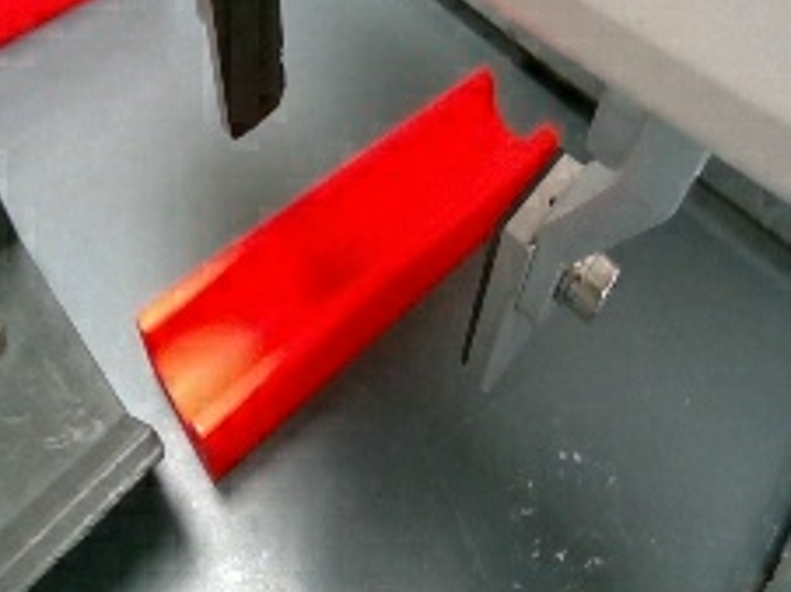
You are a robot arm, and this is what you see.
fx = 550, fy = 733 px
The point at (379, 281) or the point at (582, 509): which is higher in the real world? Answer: The point at (379, 281).
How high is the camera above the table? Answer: 0.153 m.
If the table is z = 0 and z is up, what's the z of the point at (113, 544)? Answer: 0.000 m.
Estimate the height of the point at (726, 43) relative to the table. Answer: 0.122 m.
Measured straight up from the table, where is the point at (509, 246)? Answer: 0.066 m.
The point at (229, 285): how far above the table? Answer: 0.018 m.
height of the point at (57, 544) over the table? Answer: 0.036 m.
